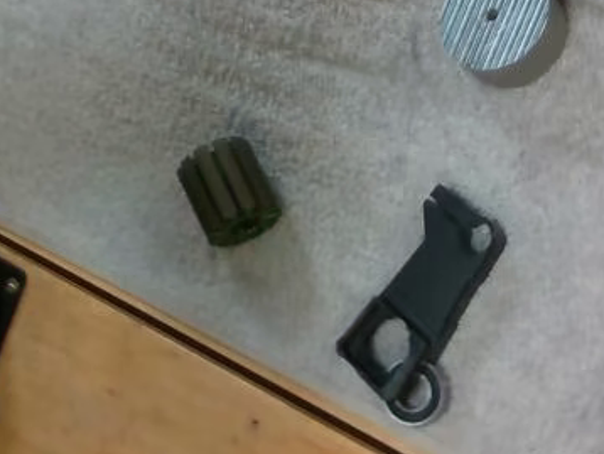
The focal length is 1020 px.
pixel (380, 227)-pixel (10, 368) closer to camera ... pixel (380, 227)
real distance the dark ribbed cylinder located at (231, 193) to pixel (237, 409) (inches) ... 4.4
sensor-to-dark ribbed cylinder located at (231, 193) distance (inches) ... 19.4
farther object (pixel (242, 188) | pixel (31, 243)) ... pixel (31, 243)
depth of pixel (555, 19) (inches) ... 17.4
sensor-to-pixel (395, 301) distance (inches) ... 18.4
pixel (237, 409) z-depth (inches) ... 20.4
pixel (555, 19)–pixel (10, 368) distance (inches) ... 14.3
